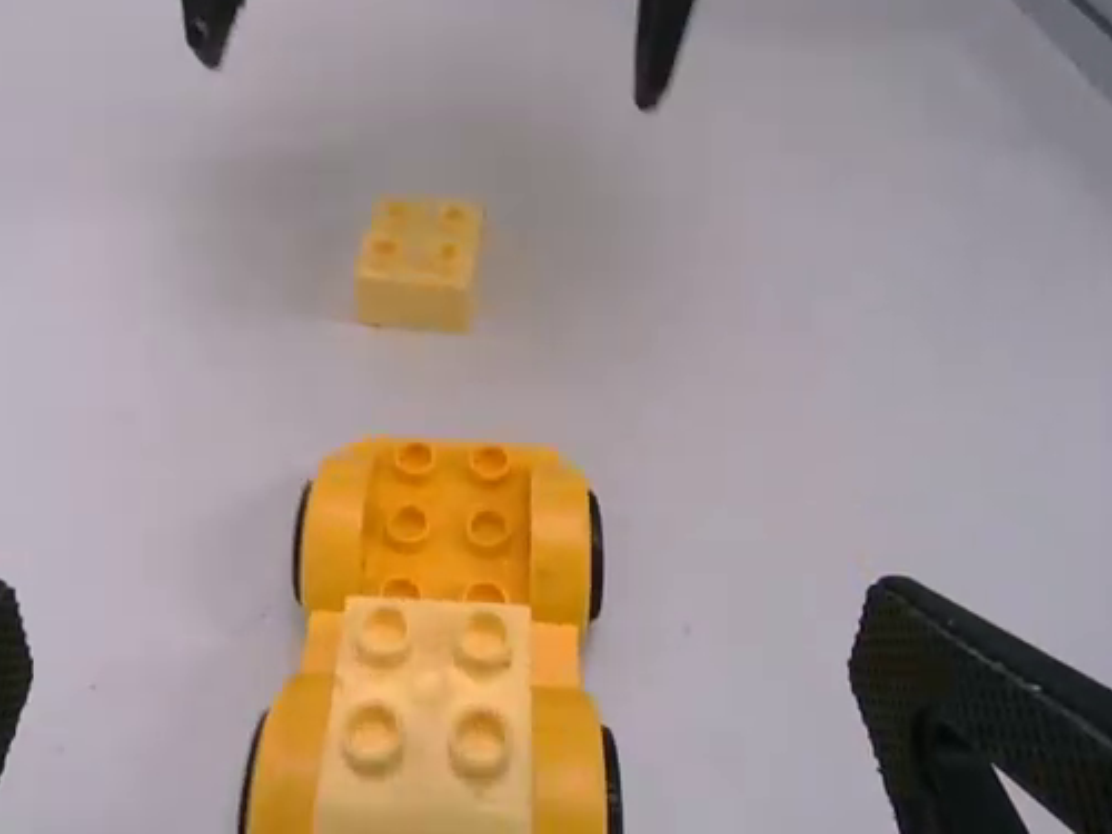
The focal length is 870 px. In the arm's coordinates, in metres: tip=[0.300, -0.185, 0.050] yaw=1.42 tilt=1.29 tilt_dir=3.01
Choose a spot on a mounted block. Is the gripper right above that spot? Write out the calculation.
Mounted block: at (430, 712)
Spot straight below the gripper: (471, 781)
Error right in the picture ≈ -0.006 m
Error up in the picture ≈ 0.011 m
Picture right, in the arm's axes = (cos(yaw), sin(yaw)) = (cos(1.42), sin(1.42)) = (0.150, 0.989)
Picture up, in the arm's axes = (-sin(yaw), cos(yaw)) = (-0.989, 0.150)
Move = error right × picture right + error up × picture up = -0.006 × (0.150, 0.989) + 0.011 × (-0.989, 0.150) = (-0.012, -0.004) m
New position = tip + move = (0.300, -0.185) + (-0.012, -0.004) = (0.288, -0.189) m
Distance to move = √((-0.012)² + (-0.004)²) = 0.013 m
Lined up (within 0.02 m)? 0.013 < 0.02, so yes
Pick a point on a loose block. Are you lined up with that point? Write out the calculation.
Loose block: at (419, 296)
Spot straight below the gripper: (471, 781)
Error right in the picture ≈ -0.012 m
Error up in the picture ≈ 0.134 m
Picture right, in the arm's axes = (cos(yaw), sin(yaw)) = (cos(1.42), sin(1.42)) = (0.150, 0.989)
Picture up, in the arm's axes = (-sin(yaw), cos(yaw)) = (-0.989, 0.150)
Move = error right × picture right + error up × picture up = -0.012 × (0.150, 0.989) + 0.134 × (-0.989, 0.150) = (-0.134, 0.008) m
New position = tip + move = (0.300, -0.185) + (-0.134, 0.008) = (0.166, -0.177) m
Distance to move = √((-0.134)² + 0.008²) = 0.134 m
Lined up (within 0.02 m)? 0.134 ≥ 0.02, so no
